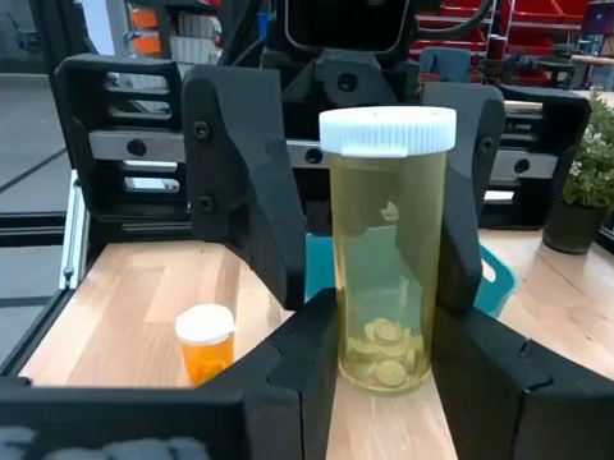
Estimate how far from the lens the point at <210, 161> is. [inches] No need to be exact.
Estimated at 5 inches.
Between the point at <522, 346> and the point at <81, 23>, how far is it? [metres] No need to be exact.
About 0.56 metres, straight-line.
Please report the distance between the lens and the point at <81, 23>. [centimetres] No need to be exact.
Estimated at 48 centimetres.
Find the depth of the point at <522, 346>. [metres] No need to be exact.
Estimated at 0.07 metres.
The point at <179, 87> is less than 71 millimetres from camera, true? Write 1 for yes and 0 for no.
0
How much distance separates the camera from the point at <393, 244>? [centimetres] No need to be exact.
Roughly 8 centimetres from the viewpoint.
